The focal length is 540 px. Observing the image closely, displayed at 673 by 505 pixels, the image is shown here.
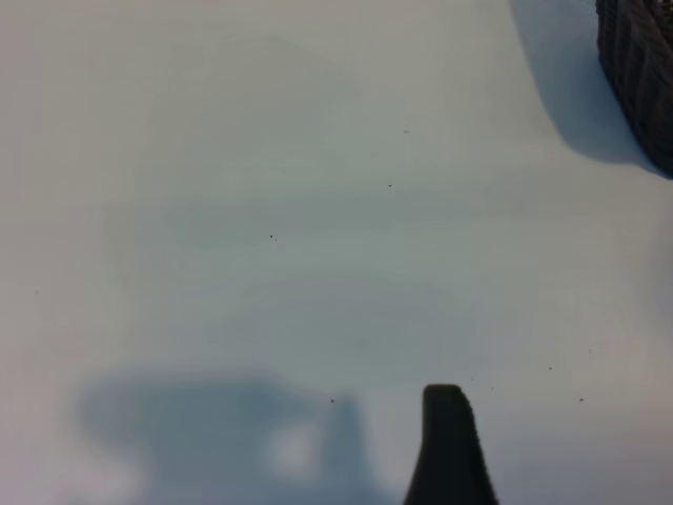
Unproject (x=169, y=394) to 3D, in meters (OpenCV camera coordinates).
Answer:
(-0.088, 0.079, 0.276)

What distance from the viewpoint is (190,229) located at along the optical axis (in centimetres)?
32.3

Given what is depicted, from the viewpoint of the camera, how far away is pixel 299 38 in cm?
40.2

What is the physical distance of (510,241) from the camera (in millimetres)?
315

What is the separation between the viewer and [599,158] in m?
0.343

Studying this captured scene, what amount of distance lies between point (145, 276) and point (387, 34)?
0.797ft

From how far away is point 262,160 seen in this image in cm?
34.7

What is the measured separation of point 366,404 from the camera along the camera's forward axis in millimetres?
272

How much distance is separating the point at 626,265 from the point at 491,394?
110mm

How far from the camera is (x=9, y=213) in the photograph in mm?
331

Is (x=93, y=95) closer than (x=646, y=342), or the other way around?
(x=646, y=342)

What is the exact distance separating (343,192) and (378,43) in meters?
0.132

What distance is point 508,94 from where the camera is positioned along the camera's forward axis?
371mm

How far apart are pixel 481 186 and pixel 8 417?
0.285 m

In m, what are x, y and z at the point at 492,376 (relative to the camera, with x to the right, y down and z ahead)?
(0.076, 0.070, 0.277)

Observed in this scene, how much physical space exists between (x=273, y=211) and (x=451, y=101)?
0.473 ft

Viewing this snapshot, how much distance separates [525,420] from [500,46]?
0.261 m

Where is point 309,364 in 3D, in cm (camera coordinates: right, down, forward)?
(-1.7, 6.5, 28.2)

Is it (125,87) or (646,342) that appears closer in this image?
(646,342)

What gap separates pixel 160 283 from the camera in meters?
0.306
